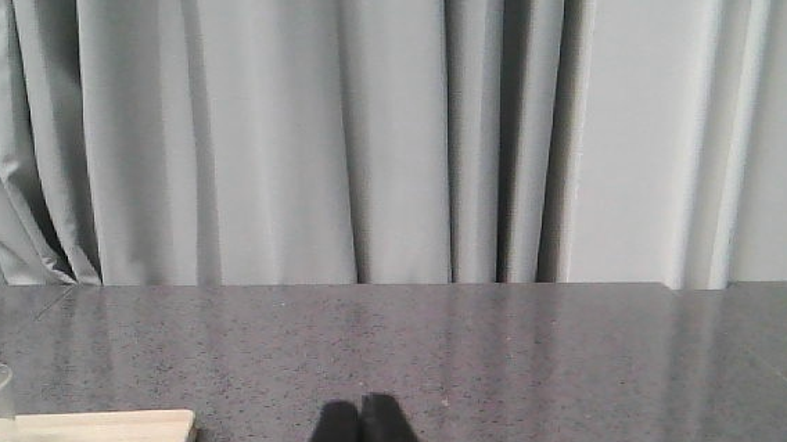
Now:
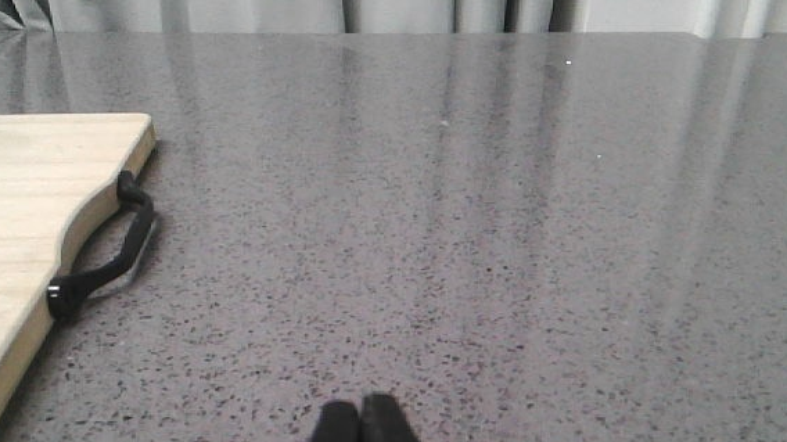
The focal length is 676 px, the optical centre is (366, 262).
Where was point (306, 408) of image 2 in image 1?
out of view
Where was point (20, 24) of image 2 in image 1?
[73, 279]
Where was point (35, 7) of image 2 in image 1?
[88, 266]
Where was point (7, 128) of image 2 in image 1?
[73, 430]
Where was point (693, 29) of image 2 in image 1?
[665, 281]
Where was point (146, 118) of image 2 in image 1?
[190, 415]
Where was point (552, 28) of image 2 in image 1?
[538, 278]
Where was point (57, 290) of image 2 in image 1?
out of view
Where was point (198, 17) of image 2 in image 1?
[229, 269]
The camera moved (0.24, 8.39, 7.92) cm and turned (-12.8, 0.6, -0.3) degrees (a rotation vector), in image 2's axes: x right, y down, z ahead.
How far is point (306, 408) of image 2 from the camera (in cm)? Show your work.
In image 1: out of view, so can't triangulate
Depth by eye ≈ 21.6 cm
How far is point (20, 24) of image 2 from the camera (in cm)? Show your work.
In image 1: (73, 279)
Lens distortion: small
With the camera's turn undone = (73, 279) rotated by (12.8, -0.6, 0.3) degrees = (59, 124)
Parallax in y = 124 − 24 = 100 px
Pixels from centre = 124 − 262 = -138 px
Depth = (focal length × move down − pixels from centre × move ahead) / parallax = (676 × 8.39 − (-138) × 7.92) / 100 = (5671.64 − (-1092.96)) / 100 = 6764.6 / 100 = 67.6 cm
